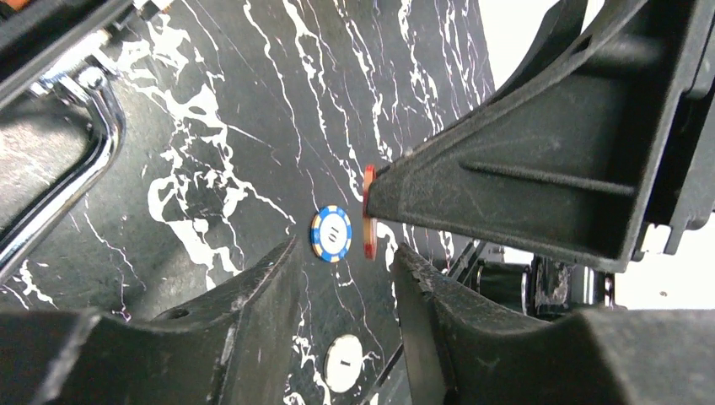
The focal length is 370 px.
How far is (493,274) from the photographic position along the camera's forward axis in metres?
0.435

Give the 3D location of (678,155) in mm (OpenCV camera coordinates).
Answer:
(99, -15, 108)

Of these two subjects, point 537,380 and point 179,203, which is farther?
point 179,203

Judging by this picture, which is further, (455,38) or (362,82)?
(455,38)

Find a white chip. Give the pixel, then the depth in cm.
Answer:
[343,364], 26.4 cm

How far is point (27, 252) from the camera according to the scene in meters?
0.130

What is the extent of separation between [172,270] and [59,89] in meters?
0.090

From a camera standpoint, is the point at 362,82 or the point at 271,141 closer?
the point at 271,141

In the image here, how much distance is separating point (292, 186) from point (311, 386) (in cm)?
13.3

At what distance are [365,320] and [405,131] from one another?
0.178 m

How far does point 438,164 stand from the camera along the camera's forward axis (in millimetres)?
122

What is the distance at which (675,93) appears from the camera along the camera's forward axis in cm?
9.6

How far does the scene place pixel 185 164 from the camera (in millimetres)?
182

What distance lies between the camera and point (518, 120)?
0.379 ft

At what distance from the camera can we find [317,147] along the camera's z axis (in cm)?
25.5

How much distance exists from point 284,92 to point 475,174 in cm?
15.4

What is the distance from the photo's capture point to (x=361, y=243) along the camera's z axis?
0.289 meters

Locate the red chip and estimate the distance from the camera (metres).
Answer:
(368, 220), 0.137 metres

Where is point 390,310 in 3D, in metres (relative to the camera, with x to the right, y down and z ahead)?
(0.035, 0.091, 0.319)
